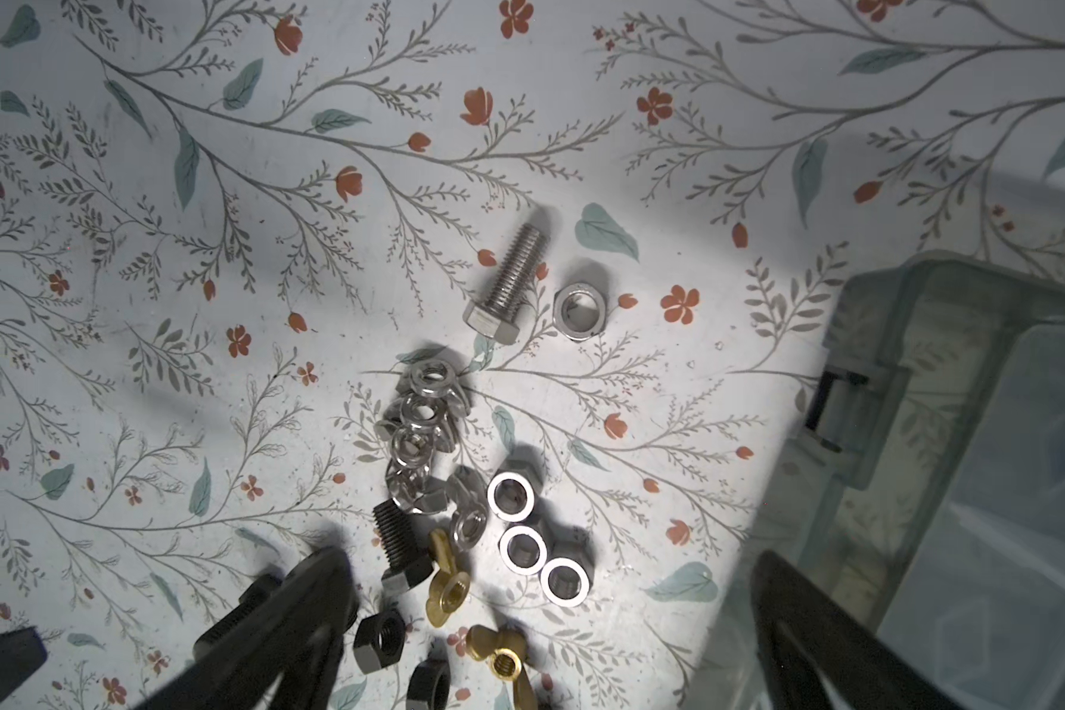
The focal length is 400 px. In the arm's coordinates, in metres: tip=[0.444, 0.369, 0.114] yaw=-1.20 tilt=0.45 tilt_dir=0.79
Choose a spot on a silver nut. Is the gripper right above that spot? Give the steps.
Silver nut: pixel (578, 311)
Going straight down, the gripper lands at: (589, 442)
Gap right in the picture: about -0.005 m
Gap up in the picture: about 0.059 m
Picture right, in the arm's axes = (cos(yaw), sin(yaw)) = (cos(-1.20), sin(-1.20)) = (0.362, -0.932)
Picture up, in the arm's axes = (-sin(yaw), cos(yaw)) = (0.932, 0.362)
Move = gap right * picture right + gap up * picture up = -0.005 * (0.362, -0.932) + 0.059 * (0.932, 0.362) = (0.053, 0.026) m
New position = tip + move = (0.444, 0.369) + (0.053, 0.026) = (0.497, 0.395) m
Length of the move = sqrt(0.053^2 + 0.026^2) = 0.059 m
Lined up (within 0.02 m)? 0.059 >= 0.02, so no
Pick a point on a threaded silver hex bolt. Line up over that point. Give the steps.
Threaded silver hex bolt: pixel (511, 273)
Going straight down, the gripper lands at: (589, 442)
Gap right in the picture: about -0.032 m
Gap up in the picture: about 0.074 m
Picture right, in the arm's axes = (cos(yaw), sin(yaw)) = (cos(-1.20), sin(-1.20)) = (0.362, -0.932)
Picture up, in the arm's axes = (-sin(yaw), cos(yaw)) = (0.932, 0.362)
Move = gap right * picture right + gap up * picture up = -0.032 * (0.362, -0.932) + 0.074 * (0.932, 0.362) = (0.057, 0.057) m
New position = tip + move = (0.444, 0.369) + (0.057, 0.057) = (0.501, 0.426) m
Length of the move = sqrt(0.057^2 + 0.057^2) = 0.081 m
Lined up already (within 0.02 m)? 0.081 >= 0.02, so no
